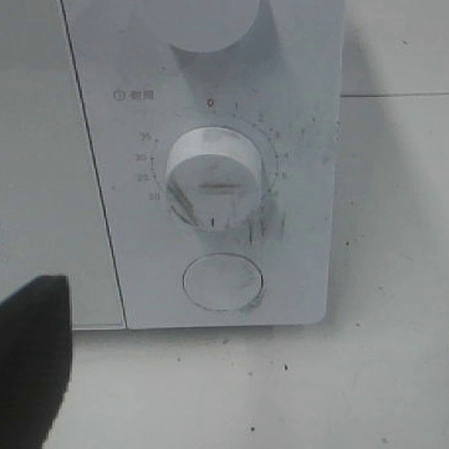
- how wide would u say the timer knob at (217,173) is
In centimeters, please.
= 3.5
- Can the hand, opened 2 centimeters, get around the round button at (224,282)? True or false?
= False
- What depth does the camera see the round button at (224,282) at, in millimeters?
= 278
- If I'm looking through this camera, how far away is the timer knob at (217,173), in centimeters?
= 22.7
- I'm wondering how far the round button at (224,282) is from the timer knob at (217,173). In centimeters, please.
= 7.2
